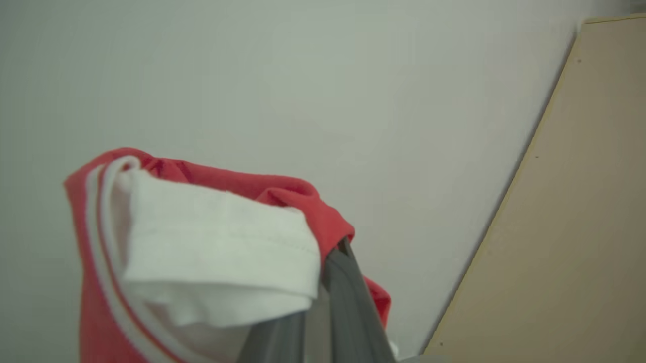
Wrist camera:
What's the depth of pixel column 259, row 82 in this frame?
~37.0 centimetres
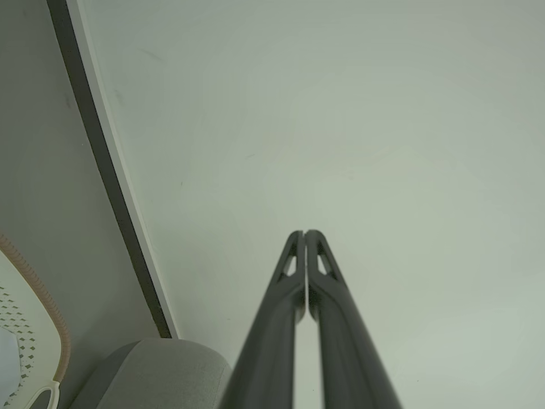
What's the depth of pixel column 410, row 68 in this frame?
~53.5 centimetres
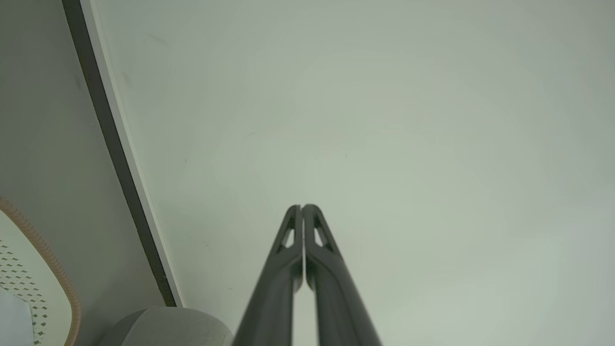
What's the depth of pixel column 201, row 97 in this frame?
~61.1 centimetres
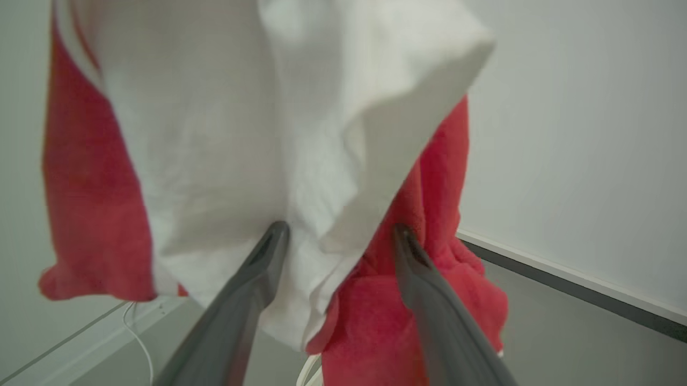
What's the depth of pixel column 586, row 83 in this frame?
~41.1 centimetres
